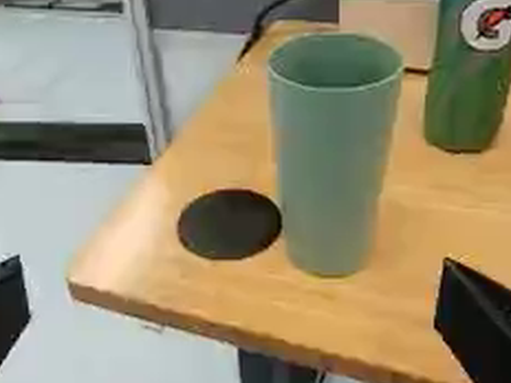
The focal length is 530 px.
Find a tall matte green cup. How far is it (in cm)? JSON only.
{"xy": [338, 168], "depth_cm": 33.6}
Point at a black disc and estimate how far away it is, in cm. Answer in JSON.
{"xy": [230, 223], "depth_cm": 45.7}
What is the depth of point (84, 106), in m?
2.087
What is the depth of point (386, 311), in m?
0.369
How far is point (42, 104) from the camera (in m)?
2.135
